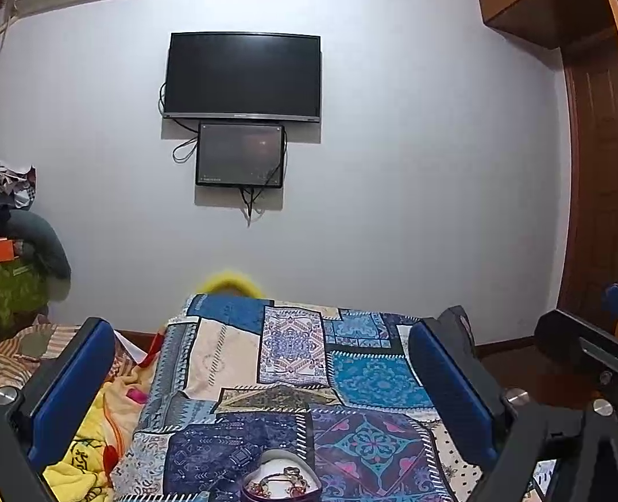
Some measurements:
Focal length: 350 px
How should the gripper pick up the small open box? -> Gently by its sides, keeping it level
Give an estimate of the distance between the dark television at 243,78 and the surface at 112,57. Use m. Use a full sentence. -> Measured in 3D, the distance from the dark television at 243,78 to the surface at 112,57 is 0.72 meters.
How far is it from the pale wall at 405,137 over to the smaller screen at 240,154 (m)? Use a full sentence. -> Measured point to point, the pale wall at 405,137 and the smaller screen at 240,154 are 0.83 meters apart.
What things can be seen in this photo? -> There are two wall-mounted screens with cables, a patchwork cover, a small open box of jewelry, colorful fabrics, a brown door and blue-padded gripper fingers.
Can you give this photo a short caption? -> Gripper over a bedroom's patchwork cover
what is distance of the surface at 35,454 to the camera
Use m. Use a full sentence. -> The estimated depth of the surface at 35,454 from the camera is 0.05 meters.
